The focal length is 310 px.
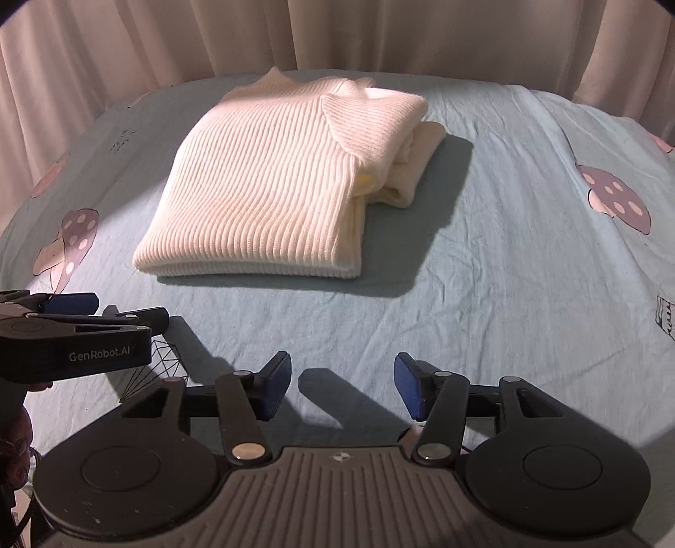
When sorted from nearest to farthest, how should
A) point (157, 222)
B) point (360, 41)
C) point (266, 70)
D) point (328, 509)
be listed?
1. point (328, 509)
2. point (157, 222)
3. point (360, 41)
4. point (266, 70)

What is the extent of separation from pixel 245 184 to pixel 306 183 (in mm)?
47

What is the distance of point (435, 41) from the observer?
36.7 centimetres

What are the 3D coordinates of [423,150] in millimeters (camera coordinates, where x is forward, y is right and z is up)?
(219, 63, 104)

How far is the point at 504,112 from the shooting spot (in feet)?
0.917

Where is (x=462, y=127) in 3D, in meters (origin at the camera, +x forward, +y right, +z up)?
(0.267, 0.120, 0.158)

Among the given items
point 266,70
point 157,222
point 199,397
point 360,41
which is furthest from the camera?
point 266,70

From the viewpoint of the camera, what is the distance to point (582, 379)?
0.443 feet

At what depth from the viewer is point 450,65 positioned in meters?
0.398

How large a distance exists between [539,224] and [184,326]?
25.9 centimetres

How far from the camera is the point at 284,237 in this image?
0.544 ft

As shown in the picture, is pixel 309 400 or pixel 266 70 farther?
pixel 266 70

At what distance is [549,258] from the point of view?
0.179 metres

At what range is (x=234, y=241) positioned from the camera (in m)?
0.170

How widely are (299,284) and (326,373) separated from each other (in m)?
0.059

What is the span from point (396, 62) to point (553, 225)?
1.321 ft

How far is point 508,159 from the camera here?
0.235 meters

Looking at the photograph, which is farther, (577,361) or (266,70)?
(266,70)

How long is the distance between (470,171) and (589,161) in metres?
0.154

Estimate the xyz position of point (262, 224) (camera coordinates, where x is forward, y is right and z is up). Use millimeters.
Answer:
(171, -44, 35)

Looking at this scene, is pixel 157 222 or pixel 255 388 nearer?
pixel 255 388

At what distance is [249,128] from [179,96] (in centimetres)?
36.0

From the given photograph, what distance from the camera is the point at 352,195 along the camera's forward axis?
0.171m
